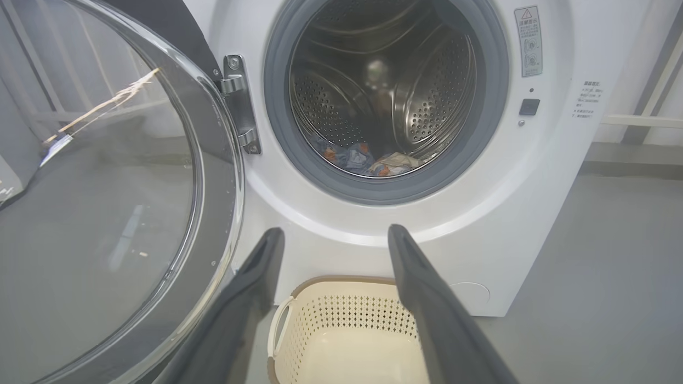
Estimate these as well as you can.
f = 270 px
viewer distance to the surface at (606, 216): 83 centimeters
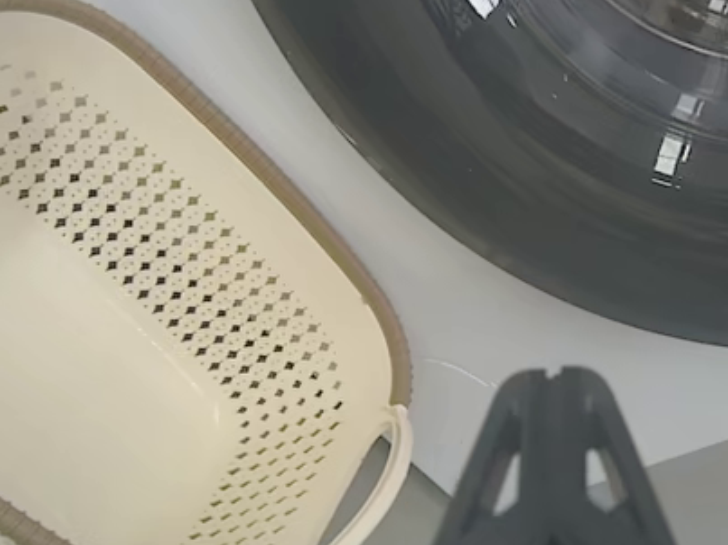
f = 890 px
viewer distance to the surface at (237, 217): 51 centimeters
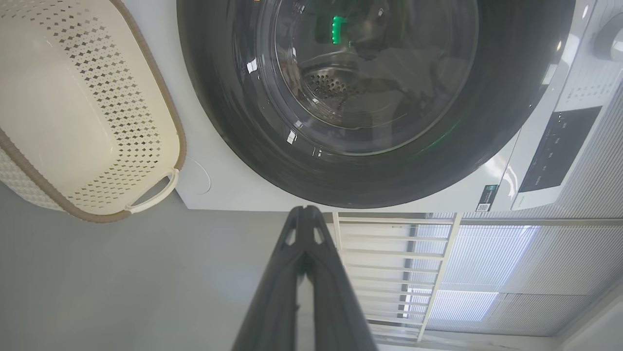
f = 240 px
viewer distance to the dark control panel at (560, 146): 36 centimeters
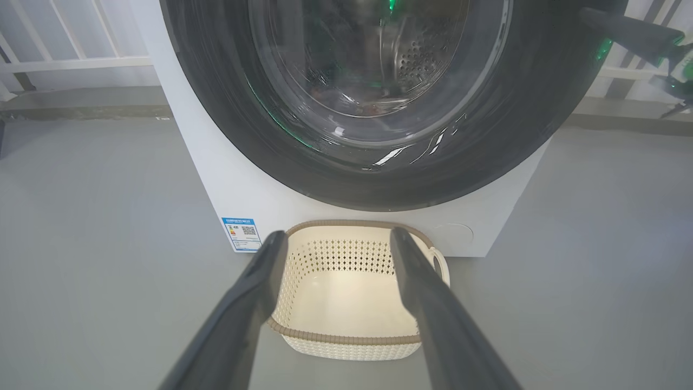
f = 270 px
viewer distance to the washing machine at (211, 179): 47 centimeters
